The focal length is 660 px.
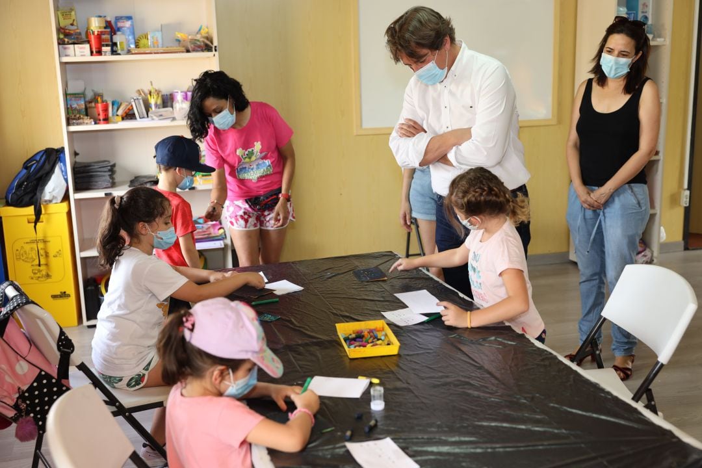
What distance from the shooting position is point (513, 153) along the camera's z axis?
2629 mm

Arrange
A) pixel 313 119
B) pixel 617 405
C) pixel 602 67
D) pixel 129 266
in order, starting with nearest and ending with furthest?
pixel 617 405 < pixel 129 266 < pixel 602 67 < pixel 313 119

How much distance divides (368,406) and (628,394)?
0.97 m

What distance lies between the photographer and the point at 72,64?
4.17 meters

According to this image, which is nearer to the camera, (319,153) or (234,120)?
(234,120)

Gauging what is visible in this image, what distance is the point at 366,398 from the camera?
63.9 inches

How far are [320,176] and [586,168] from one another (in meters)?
2.09

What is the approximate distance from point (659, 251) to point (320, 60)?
299 cm

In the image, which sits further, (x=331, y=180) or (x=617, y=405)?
(x=331, y=180)

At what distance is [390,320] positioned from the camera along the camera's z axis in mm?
2127

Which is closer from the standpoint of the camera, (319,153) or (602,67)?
(602,67)

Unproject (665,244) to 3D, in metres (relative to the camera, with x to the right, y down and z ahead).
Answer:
(2.58, 0.09, 5.39)

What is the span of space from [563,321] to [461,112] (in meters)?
1.81

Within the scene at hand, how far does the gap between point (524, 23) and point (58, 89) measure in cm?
322

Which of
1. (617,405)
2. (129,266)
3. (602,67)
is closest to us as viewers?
(617,405)

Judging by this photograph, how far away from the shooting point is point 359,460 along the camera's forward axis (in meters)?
1.36

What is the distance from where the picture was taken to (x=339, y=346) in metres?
1.96

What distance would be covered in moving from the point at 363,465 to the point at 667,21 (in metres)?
4.24

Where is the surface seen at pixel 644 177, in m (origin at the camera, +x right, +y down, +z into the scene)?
(1.37, -0.27, 3.08)

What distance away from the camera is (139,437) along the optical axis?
9.19 ft

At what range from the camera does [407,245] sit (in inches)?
186

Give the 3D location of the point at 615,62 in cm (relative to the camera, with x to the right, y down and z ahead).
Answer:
(116, -75, 289)

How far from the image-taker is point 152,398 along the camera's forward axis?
85.6 inches
